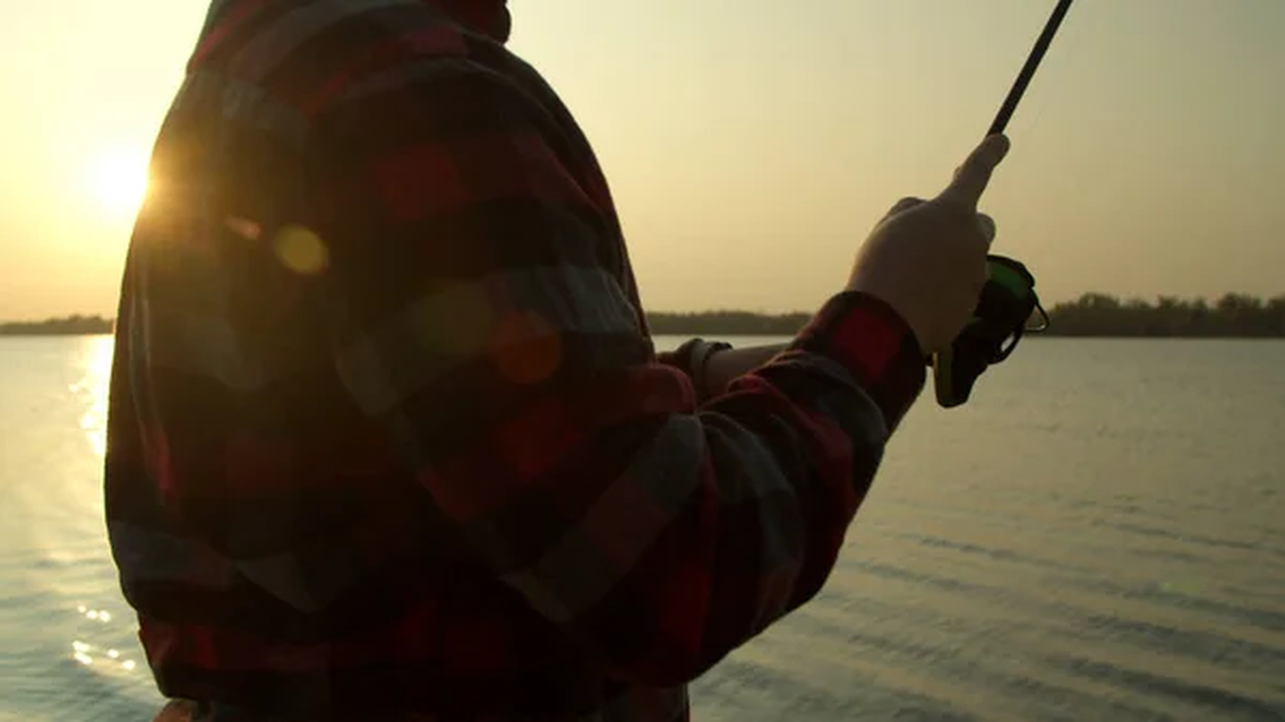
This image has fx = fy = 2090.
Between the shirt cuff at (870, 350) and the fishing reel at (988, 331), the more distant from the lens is the fishing reel.
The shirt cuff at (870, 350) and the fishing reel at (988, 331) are 30.4 cm apart.
